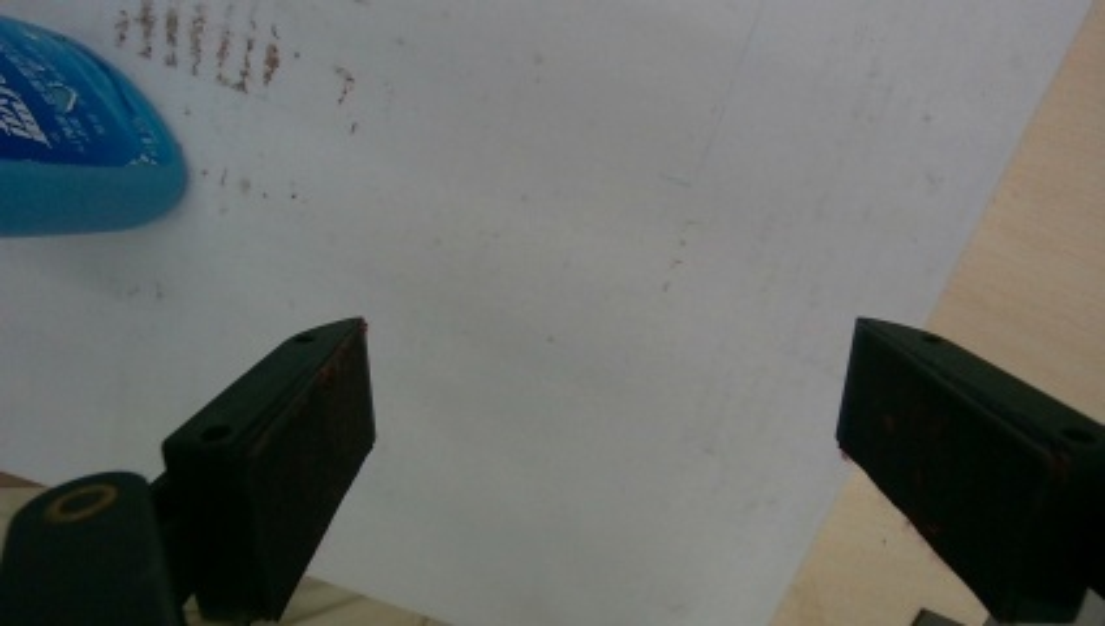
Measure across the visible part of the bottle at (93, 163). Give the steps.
True span ≈ 7.2 cm
Opposite edges: (93, 56), (93, 230)
Span in the image = 230 − 56 = 174 px
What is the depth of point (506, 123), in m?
0.243
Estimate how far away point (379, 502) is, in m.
0.285
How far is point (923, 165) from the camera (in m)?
0.240
